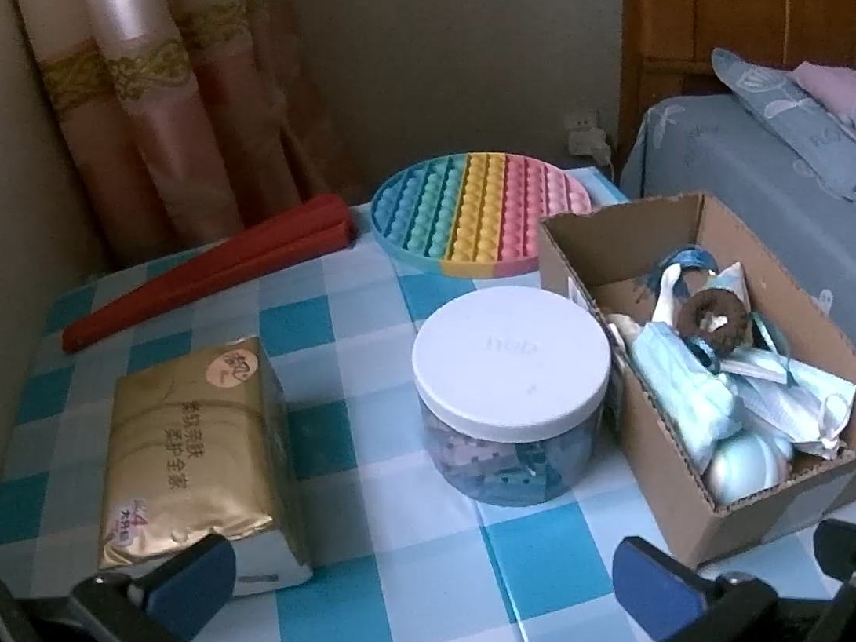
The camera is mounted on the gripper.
If the white lid drifted to the left in the image, would it gain clearance from the gold tissue pack?
(A) yes (B) no
(B)
Working left-to-right across the frame, which of the gold tissue pack and the brown hair scrunchie gets handled last, the gold tissue pack or the brown hair scrunchie?
(A) the brown hair scrunchie (B) the gold tissue pack
(A)
Would the brown hair scrunchie be right of centre in a horizontally flipped copy of this image?
(A) yes (B) no
(B)
Treating the image as a 2D array with row 0 at the bottom, is the gold tissue pack in a lower-numbered row than the brown hair scrunchie?
(A) yes (B) no
(A)
